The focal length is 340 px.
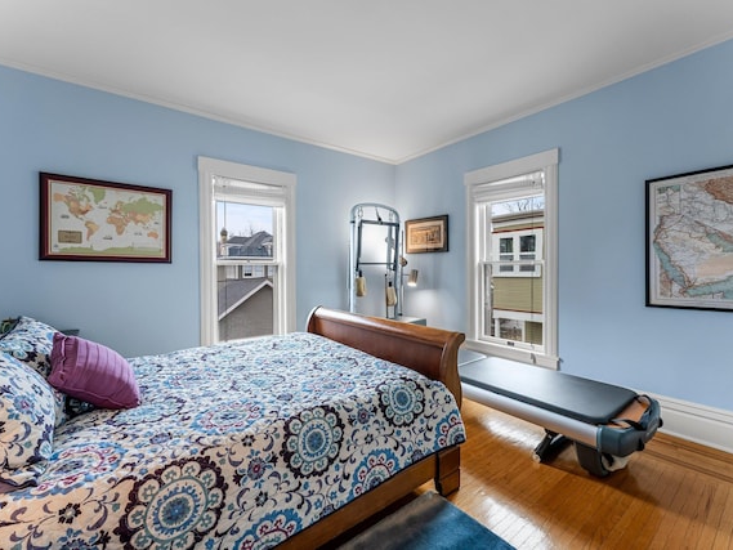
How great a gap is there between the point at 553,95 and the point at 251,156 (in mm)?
2747

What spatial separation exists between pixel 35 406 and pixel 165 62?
2.30 m

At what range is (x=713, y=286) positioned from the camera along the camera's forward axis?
210cm

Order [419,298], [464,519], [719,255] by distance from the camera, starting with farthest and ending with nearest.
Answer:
[419,298], [719,255], [464,519]

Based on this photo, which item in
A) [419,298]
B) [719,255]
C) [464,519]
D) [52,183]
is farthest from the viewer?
[419,298]

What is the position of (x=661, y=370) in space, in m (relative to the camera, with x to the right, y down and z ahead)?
(2.07, 0.67, 2.33)

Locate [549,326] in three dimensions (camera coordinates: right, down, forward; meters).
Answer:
(1.59, 0.45, 2.91)

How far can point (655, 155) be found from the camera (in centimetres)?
234

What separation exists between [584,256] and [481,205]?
117cm

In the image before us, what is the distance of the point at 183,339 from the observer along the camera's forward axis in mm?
3047

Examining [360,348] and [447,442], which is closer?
[447,442]

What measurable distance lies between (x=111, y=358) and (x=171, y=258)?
1619 mm

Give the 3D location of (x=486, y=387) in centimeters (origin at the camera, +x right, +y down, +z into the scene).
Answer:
(81, 75, 227)

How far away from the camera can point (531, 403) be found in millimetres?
2022

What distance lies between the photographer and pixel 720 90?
2.07m

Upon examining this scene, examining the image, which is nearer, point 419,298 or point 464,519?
point 464,519

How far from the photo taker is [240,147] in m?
3.30

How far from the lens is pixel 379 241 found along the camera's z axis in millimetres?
4411

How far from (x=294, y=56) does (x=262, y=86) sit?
523mm

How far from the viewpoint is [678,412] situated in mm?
2249

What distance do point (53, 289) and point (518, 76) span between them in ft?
12.3

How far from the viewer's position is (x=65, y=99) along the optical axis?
2546mm

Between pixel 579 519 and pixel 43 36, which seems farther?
pixel 43 36
